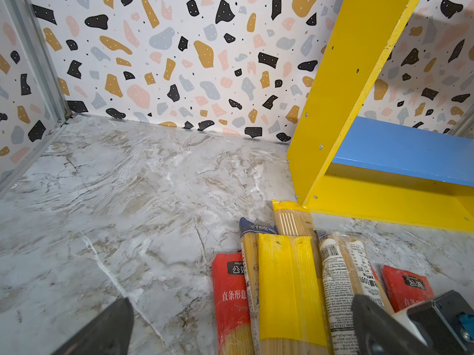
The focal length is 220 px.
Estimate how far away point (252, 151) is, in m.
0.61
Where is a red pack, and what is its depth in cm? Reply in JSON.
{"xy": [229, 280], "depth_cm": 32.3}
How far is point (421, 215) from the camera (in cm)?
55.0
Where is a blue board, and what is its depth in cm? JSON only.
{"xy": [385, 147], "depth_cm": 46.3}
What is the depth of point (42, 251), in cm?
33.0
